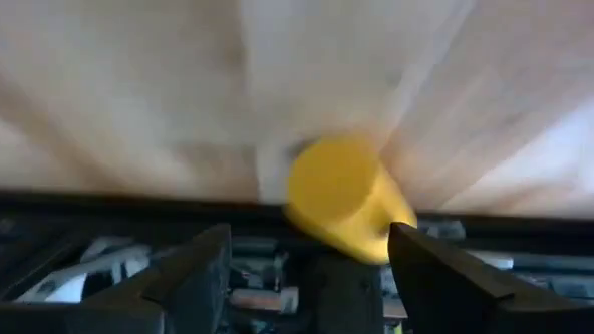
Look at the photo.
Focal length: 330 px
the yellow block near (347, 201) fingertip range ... 2 centimetres
